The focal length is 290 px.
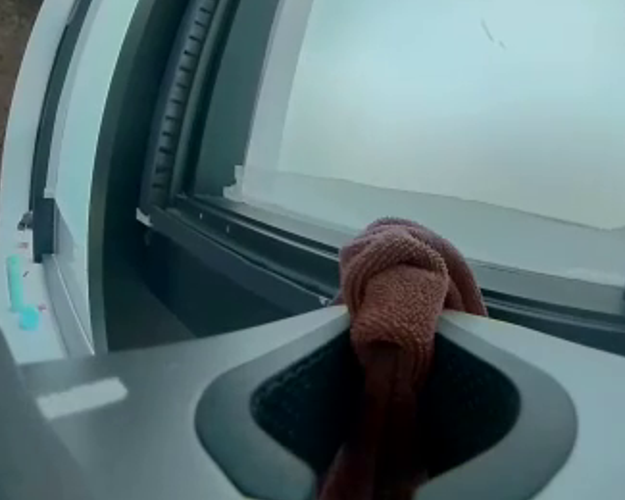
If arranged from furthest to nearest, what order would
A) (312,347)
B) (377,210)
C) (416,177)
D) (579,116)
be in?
(377,210) → (416,177) → (579,116) → (312,347)

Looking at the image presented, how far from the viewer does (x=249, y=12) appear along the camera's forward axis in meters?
0.232

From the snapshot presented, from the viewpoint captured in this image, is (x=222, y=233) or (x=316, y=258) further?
(x=222, y=233)

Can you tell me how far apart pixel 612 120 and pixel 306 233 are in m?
0.209

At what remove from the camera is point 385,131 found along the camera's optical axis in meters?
0.196

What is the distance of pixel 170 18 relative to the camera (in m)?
0.222

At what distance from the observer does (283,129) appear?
26.2 centimetres

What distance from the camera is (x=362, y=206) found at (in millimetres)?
217

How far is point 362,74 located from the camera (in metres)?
0.203

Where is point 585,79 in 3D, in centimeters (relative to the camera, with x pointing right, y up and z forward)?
(16.0, 9.4, 10.2)

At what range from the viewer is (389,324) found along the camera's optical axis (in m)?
0.086

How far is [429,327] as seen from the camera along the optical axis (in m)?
0.084

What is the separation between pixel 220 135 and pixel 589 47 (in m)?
0.311

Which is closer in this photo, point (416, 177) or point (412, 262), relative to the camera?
point (412, 262)

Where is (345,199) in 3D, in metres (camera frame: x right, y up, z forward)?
(0.025, 0.039, 0.226)

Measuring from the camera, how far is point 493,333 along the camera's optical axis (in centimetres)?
7.8

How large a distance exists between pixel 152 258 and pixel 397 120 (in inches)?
10.22

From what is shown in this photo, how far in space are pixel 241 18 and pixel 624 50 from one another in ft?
1.056

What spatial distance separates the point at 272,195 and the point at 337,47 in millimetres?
149

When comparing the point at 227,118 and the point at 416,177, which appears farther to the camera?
the point at 227,118

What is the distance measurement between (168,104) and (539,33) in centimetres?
29.8

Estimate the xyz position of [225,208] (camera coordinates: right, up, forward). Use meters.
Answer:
(-0.071, 0.031, 0.241)

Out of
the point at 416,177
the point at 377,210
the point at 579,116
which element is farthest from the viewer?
the point at 377,210
